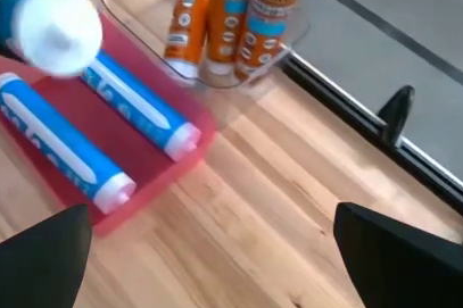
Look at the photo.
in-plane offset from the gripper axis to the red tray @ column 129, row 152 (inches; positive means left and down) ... 3, 4
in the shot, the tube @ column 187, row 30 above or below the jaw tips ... above
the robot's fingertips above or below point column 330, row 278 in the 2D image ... above
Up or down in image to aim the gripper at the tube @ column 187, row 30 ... up
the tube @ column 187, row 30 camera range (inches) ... 18
